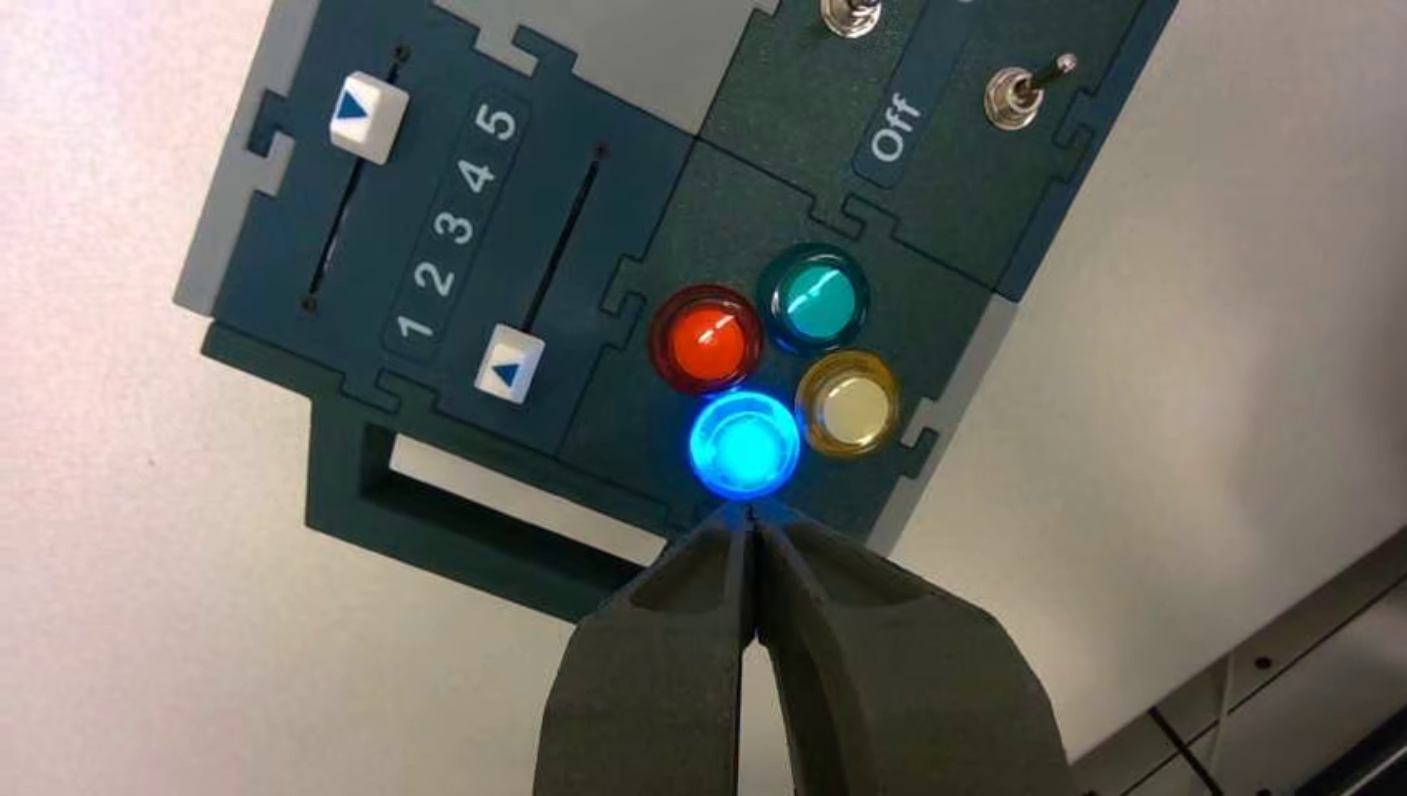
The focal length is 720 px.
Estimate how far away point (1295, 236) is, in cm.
31.6
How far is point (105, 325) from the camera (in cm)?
26.8
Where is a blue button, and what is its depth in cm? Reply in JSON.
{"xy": [745, 438], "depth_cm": 20.7}
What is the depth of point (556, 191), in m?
0.20
